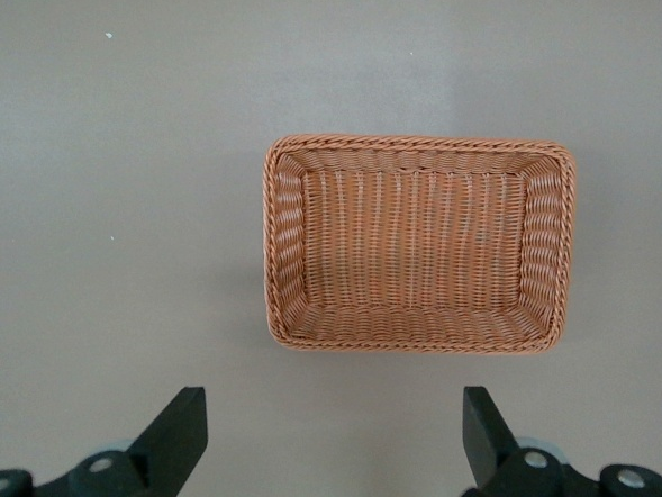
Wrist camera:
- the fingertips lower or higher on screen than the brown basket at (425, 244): Lower
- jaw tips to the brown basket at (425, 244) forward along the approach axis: 38.1 centimeters
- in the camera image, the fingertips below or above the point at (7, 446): Above
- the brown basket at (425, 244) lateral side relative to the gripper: Right
